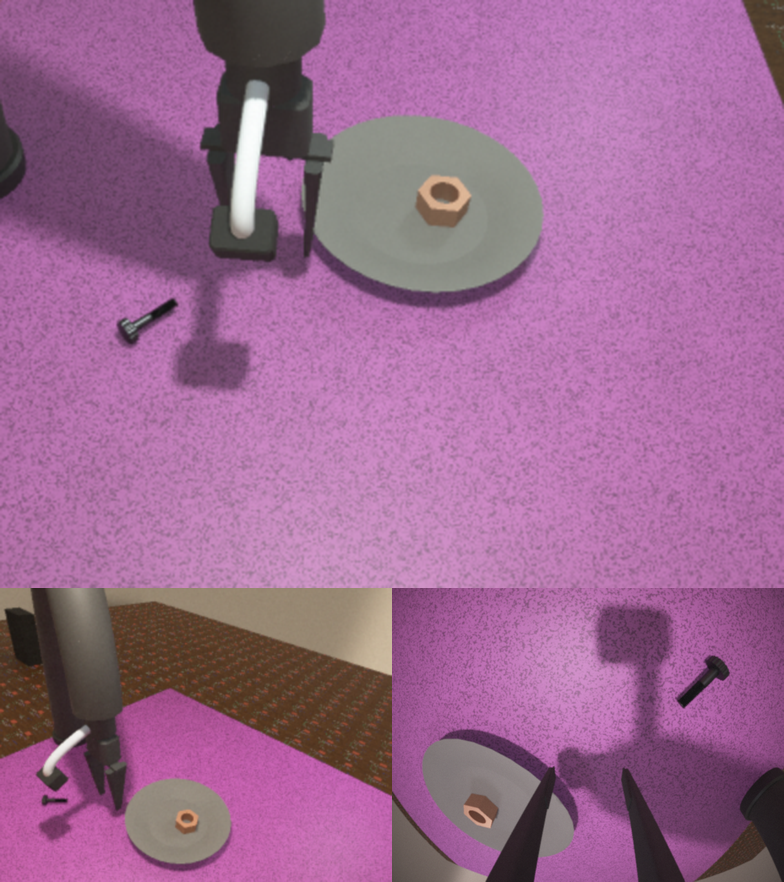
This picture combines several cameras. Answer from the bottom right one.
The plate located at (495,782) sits 6.6 inches from the camera.
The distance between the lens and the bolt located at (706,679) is 4.1 inches.
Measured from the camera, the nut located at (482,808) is 6.6 inches away.
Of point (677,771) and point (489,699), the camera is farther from point (677,771).
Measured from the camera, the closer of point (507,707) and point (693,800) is point (507,707).
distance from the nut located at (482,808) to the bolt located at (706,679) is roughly 9.6 inches
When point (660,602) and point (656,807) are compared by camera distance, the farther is point (656,807).
